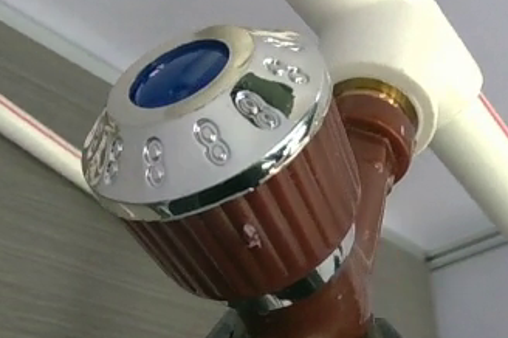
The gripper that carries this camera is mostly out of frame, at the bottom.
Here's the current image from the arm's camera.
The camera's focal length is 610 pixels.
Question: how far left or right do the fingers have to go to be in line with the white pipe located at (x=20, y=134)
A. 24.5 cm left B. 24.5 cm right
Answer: A

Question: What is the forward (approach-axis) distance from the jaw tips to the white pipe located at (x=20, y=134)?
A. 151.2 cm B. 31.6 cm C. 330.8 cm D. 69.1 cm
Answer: B

